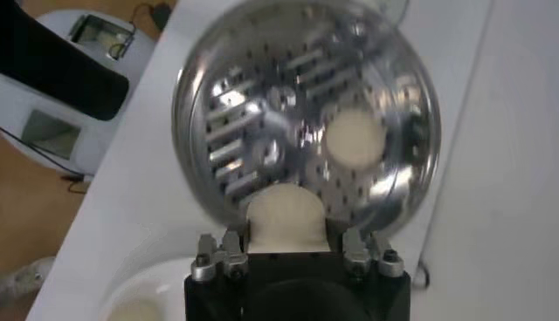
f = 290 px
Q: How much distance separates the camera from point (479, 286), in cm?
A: In this image, the depth of point (479, 286) is roughly 53.2 cm.
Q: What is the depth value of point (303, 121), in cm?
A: Looking through the camera, point (303, 121) is about 34.9 cm away.
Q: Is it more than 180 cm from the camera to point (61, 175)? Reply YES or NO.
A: NO.
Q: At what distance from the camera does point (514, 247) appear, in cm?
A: Relative to the camera, point (514, 247) sits at a depth of 54.8 cm.
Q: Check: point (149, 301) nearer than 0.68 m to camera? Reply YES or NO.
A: YES.
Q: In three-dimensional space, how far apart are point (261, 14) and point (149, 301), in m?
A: A string stretched from point (261, 14) to point (149, 301) would measure 0.443 m.
